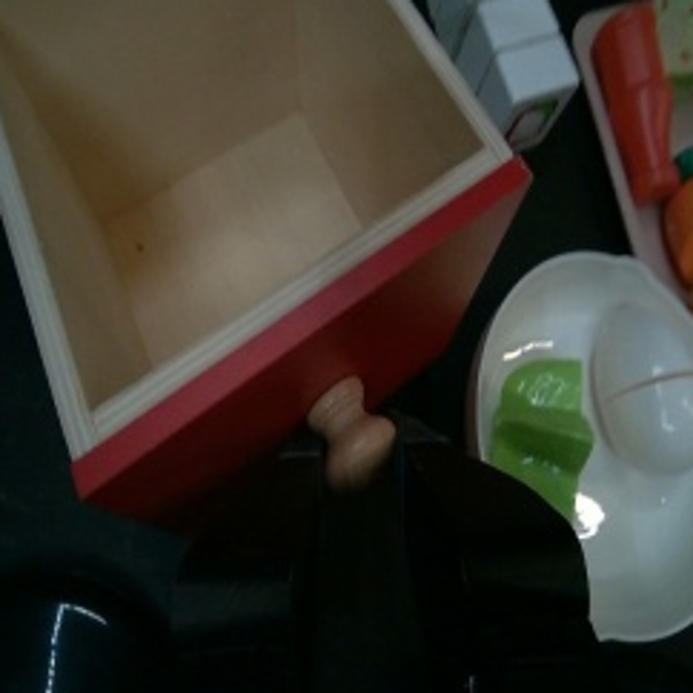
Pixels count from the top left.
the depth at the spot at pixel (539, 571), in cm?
Roughly 7.2 cm.

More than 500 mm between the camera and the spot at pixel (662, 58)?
no

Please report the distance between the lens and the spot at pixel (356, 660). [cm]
Roughly 17.1 cm.

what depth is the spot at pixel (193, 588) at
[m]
Maybe 0.070 m.

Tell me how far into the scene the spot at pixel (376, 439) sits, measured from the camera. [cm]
That's 11.6 cm.

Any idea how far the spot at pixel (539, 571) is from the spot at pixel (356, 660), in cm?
It comes to 12.1 cm.

